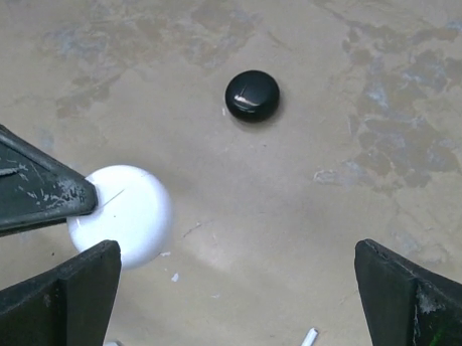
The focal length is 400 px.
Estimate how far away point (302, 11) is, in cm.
39.0
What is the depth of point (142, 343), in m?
0.313
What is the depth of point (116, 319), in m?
0.322
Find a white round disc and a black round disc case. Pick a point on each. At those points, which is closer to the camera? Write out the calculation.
White round disc: pixel (131, 215), depth ≈ 17.8 cm
Black round disc case: pixel (252, 95), depth ≈ 34.5 cm
Compare the depths: 17.8 < 34.5
Closer to the camera: white round disc
